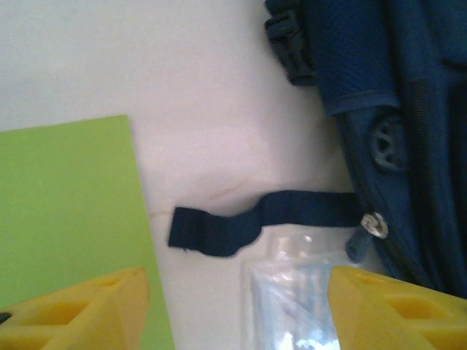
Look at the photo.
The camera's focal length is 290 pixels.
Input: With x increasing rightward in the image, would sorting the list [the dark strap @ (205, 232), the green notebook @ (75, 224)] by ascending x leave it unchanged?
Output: no
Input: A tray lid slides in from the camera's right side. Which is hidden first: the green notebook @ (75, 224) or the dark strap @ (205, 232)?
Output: the dark strap
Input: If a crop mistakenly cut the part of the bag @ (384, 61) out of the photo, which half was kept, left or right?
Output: left
